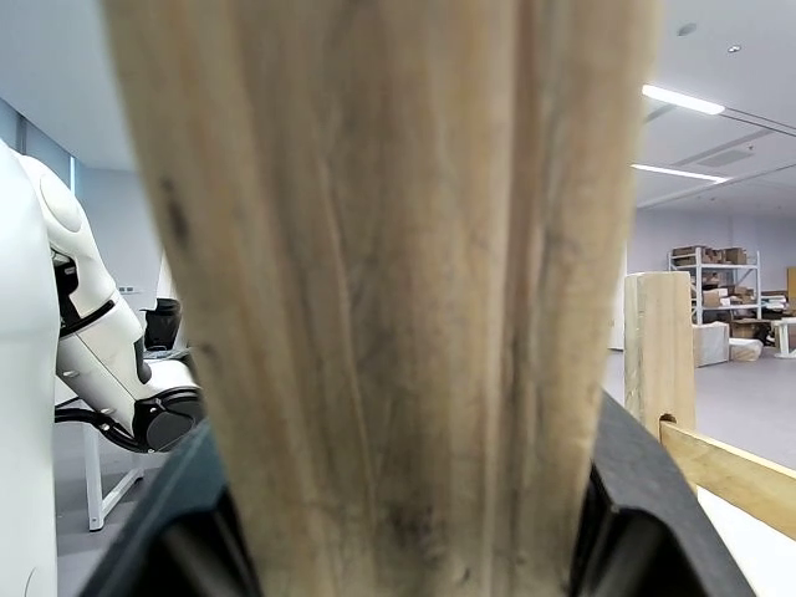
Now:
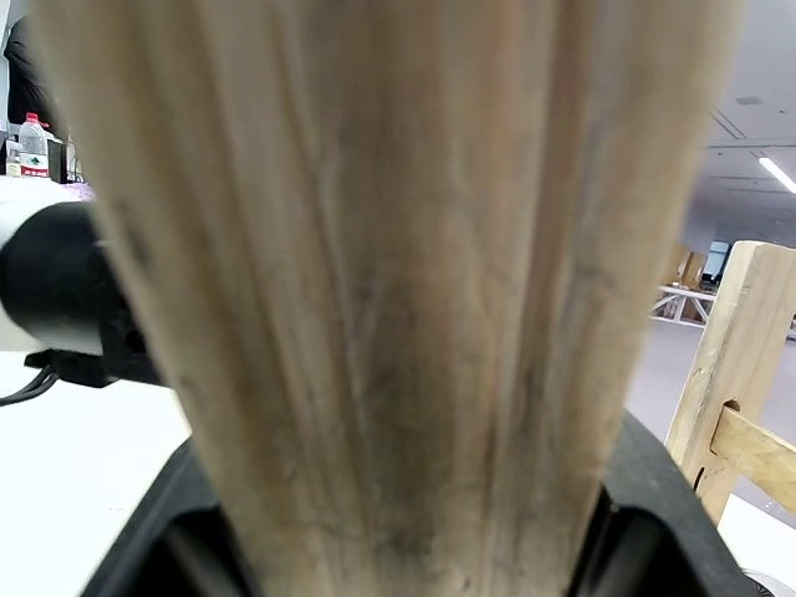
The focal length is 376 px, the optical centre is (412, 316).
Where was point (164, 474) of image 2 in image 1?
on the gripper
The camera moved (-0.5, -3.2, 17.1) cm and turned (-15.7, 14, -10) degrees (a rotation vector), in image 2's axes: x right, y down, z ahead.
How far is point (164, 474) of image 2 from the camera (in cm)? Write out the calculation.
Same point in image 1: it moves with the camera, so can't triangulate
Depth by eye: about 6.6 cm
